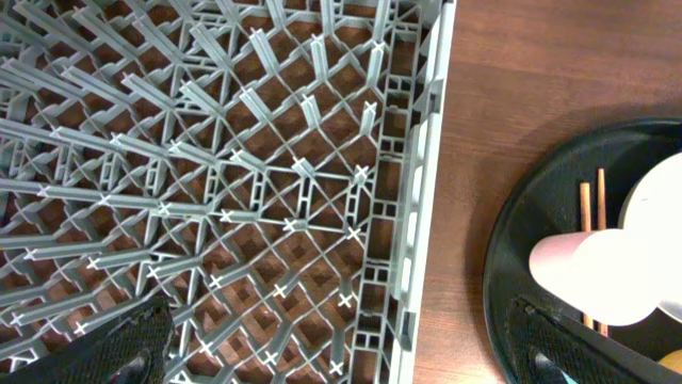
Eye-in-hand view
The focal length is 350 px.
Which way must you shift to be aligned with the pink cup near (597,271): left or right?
right
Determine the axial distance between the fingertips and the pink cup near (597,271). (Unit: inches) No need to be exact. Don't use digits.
six inches
